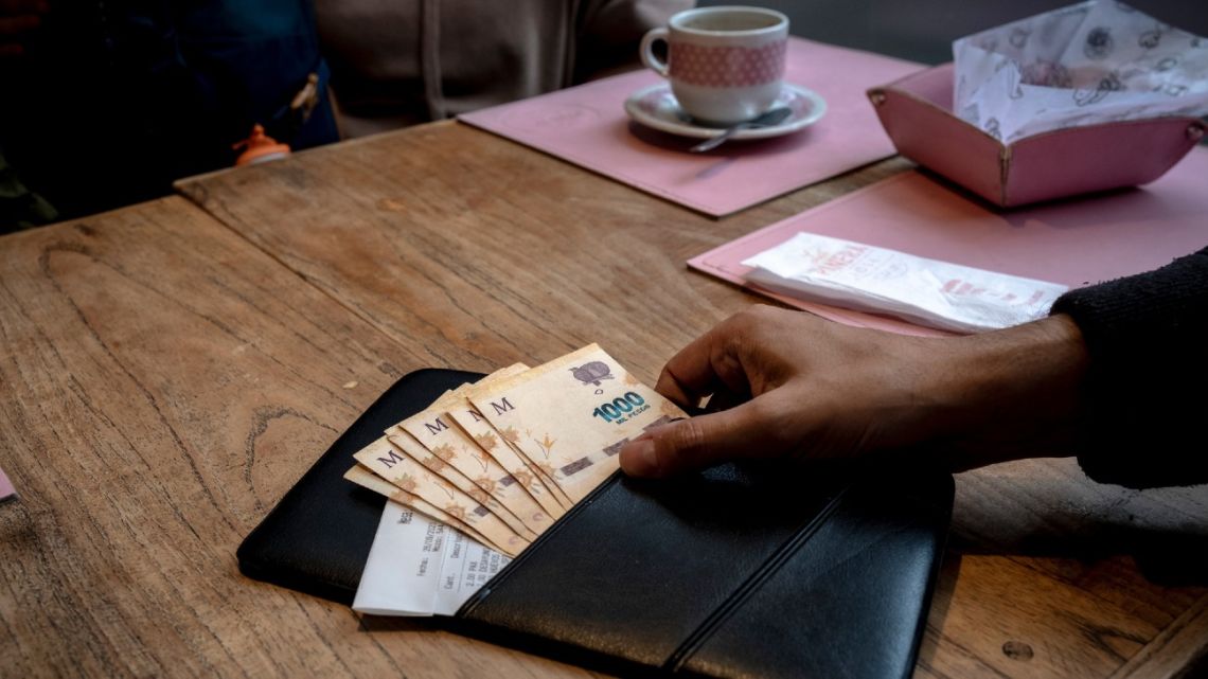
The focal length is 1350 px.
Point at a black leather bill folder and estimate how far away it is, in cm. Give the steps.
Pixel: (663, 564)
Endpoints: (258, 530), (934, 583)
Apparent size = sqrt((934 - 258)^2 + (583 - 530)^2) = 678 px
Real size: about 22.3 cm
Depth = focal length * real size / apparent size = 1350 * 22.3 / 678 = 44.4 cm
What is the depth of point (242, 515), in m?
0.486
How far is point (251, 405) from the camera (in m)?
0.543
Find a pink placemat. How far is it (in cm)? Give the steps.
Pixel: (721, 168)
Endpoints: (459, 118), (880, 125)
Apparent size = sqrt((880 - 459)^2 + (125 - 118)^2) = 421 px
Real size: about 24.9 cm
Depth = focal length * real size / apparent size = 1350 * 24.9 / 421 = 79.8 cm
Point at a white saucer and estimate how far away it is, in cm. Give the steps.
Pixel: (680, 123)
Endpoints: (624, 111), (825, 111)
Apparent size = 825 - 624 = 201 px
Real size: about 12.4 cm
Depth = focal length * real size / apparent size = 1350 * 12.4 / 201 = 83.3 cm
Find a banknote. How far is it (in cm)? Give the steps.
Pixel: (572, 417)
Endpoints: (481, 414), (684, 414)
Apparent size = 684 - 481 = 203 px
Real size: about 7.7 cm
Depth = focal length * real size / apparent size = 1350 * 7.7 / 203 = 51.2 cm
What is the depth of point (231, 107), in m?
0.961
